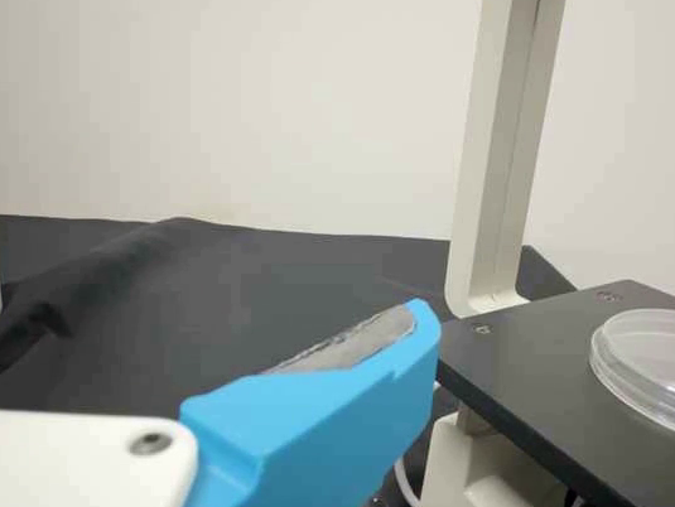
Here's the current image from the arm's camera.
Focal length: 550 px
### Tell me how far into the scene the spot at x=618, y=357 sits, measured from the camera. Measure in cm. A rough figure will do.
23 cm

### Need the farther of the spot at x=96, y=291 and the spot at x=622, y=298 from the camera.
the spot at x=96, y=291

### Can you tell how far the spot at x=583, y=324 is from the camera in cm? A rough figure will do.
29 cm

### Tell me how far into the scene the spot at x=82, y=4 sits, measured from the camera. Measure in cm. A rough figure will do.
94 cm

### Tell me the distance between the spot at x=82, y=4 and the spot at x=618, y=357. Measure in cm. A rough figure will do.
101 cm

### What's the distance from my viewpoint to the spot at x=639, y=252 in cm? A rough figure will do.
94 cm

